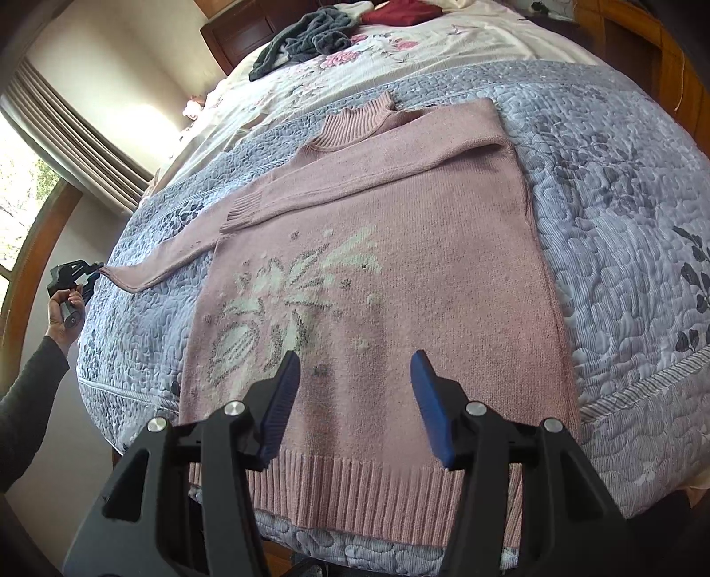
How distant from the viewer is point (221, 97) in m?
1.04

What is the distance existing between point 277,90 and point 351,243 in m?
0.83

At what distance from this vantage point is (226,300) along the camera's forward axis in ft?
1.12

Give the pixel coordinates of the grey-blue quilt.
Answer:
[621, 221]

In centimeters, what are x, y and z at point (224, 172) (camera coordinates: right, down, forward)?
(-33.1, -29.6, 58.0)

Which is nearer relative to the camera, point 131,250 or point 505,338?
point 505,338

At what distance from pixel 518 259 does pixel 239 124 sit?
2.966ft

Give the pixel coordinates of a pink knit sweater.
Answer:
(399, 248)

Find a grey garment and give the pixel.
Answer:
[306, 45]

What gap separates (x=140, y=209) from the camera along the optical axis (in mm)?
708

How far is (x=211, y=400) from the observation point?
0.28 m

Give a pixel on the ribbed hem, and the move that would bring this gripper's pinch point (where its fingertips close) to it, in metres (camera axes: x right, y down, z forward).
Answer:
(381, 488), offset (0.019, 0.123, 0.047)

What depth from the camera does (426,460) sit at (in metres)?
0.17

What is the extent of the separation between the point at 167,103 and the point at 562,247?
2.47 meters

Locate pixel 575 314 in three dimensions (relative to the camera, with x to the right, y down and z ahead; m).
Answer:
(0.178, 0.019, 0.167)

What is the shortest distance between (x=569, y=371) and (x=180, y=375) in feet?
1.44

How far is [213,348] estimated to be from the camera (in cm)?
31.3

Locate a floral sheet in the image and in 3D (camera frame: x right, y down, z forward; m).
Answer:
(364, 58), at (0.027, -0.742, 0.635)

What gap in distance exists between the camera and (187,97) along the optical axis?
4.944 feet

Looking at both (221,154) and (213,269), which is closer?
(213,269)

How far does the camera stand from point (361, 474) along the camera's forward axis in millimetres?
188
